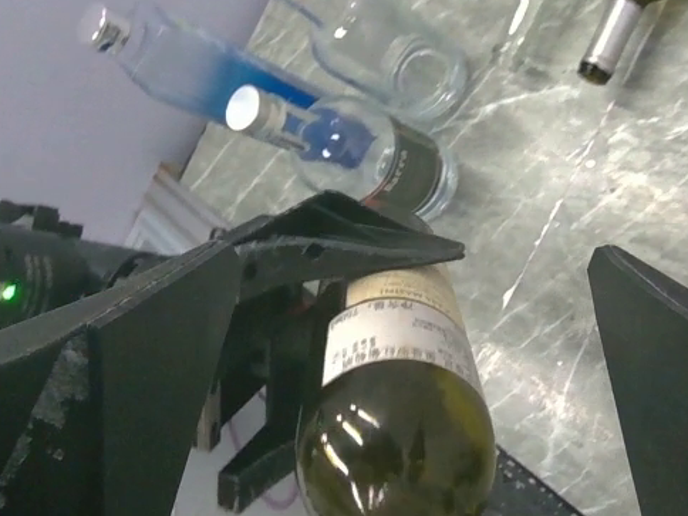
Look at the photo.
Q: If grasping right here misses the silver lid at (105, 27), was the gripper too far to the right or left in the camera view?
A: right
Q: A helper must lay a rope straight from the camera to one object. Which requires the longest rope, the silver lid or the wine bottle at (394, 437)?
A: the silver lid
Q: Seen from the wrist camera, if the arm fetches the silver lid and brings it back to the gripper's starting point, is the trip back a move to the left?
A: no
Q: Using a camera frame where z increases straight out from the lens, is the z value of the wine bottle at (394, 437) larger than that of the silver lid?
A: no
